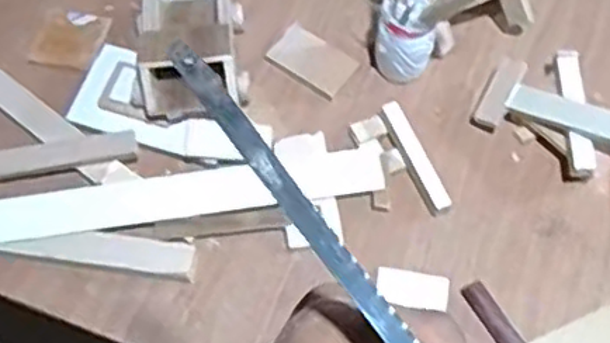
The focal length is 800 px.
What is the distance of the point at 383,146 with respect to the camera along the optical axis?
2.763 feet

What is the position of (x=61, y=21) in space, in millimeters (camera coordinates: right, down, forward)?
(-273, -168, 903)

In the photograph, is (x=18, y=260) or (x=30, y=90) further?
(x=30, y=90)

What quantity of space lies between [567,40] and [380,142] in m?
0.264

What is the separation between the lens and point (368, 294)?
26.1cm

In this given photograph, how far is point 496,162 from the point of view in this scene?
0.839 meters

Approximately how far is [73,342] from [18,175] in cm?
68.8

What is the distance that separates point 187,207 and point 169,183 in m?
0.032

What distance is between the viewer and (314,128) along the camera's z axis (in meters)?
0.856

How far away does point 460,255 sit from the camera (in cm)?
78.9

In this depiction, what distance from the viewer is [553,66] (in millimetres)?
850

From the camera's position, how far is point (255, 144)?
26.2 centimetres

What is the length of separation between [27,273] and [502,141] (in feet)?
1.644

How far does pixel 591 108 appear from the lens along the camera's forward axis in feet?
2.604

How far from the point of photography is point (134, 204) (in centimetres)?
79.0

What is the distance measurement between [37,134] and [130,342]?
0.240 m

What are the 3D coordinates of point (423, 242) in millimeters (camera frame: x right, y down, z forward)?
(119, 71, 796)

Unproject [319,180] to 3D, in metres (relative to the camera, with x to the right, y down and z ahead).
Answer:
(0.015, 0.009, 0.804)

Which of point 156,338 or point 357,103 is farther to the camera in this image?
point 357,103

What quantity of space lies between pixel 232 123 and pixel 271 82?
0.635 metres

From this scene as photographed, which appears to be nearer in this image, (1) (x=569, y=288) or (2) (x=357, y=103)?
(1) (x=569, y=288)
